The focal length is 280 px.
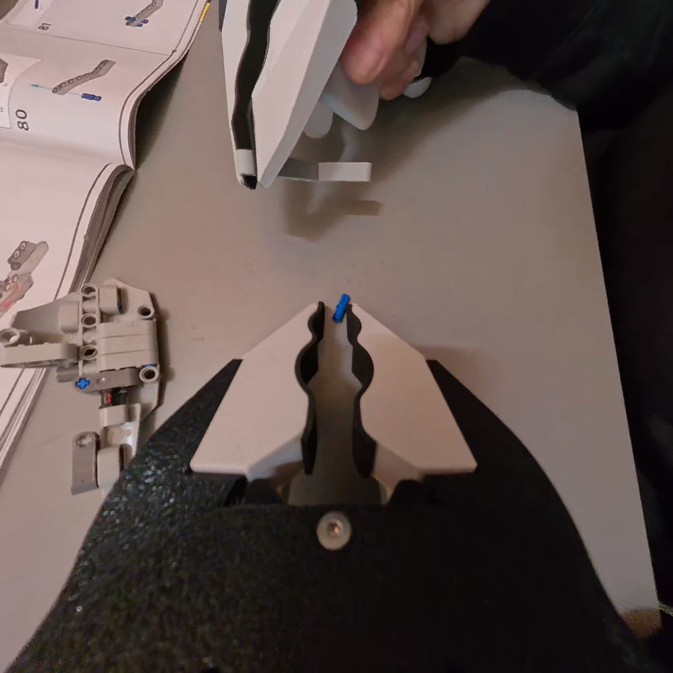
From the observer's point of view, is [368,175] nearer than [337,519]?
No

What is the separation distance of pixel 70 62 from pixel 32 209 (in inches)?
4.12

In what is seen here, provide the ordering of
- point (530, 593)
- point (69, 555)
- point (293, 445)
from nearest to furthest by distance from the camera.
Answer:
point (530, 593)
point (293, 445)
point (69, 555)

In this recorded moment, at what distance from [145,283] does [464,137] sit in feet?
0.71

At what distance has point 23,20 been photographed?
0.20 meters

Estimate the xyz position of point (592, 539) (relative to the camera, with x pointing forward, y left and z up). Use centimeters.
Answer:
(13.0, -11.8, -9.4)

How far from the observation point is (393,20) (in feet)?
0.35

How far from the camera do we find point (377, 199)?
17.3cm

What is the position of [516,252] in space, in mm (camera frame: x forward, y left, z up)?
(167, -107, 49)

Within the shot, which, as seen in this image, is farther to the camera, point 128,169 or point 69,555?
point 128,169

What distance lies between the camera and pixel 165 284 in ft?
0.51

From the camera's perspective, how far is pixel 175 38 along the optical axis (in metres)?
0.20

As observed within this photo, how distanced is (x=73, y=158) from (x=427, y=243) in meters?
0.21

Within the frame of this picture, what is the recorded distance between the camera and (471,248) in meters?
0.17

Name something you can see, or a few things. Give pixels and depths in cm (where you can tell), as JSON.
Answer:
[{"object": "grey part-built assembly", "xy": [105, 349], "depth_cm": 12.9}, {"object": "small blue pin", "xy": [341, 313]}]

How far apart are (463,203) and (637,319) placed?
0.381 ft

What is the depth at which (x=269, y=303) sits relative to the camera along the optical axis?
0.506 feet

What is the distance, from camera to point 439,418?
0.08 metres
